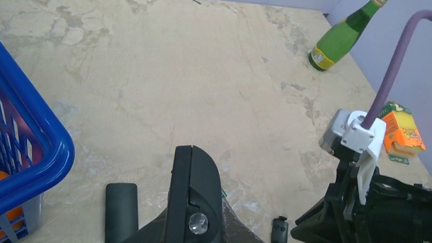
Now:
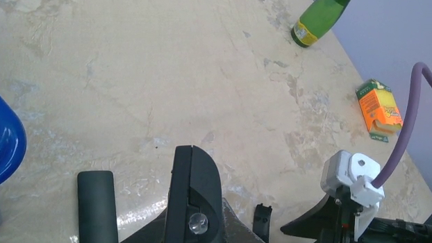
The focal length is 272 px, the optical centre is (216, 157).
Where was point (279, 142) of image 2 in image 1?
[294, 162]
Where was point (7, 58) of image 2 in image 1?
[53, 84]
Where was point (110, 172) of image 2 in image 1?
[135, 185]
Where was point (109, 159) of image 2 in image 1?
[134, 173]
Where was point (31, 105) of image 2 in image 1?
[70, 123]
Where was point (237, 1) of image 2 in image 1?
[256, 29]
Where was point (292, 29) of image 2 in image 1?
[310, 54]
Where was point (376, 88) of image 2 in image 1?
[394, 110]
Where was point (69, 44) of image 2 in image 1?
[104, 71]
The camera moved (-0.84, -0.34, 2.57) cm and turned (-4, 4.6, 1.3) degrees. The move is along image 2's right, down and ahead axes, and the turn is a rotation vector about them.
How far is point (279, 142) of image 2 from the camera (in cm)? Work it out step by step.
Same point in image 1: (294, 162)
Lens distortion: small
Without the rotation = (294, 162) rotated by (4, -4.6, -1.3) degrees = (271, 142)
Shift in x = 271 − 279 = -8 px, too small to triangulate
Depth ≈ 47.9 cm
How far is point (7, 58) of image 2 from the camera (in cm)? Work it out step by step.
Same point in image 1: (53, 84)
Lens distortion: small
Without the rotation = (53, 84) rotated by (4, -4.6, -1.3) degrees = (16, 63)
Shift in x = 16 − 7 = 9 px, too small to triangulate
Depth ≈ 31.9 cm
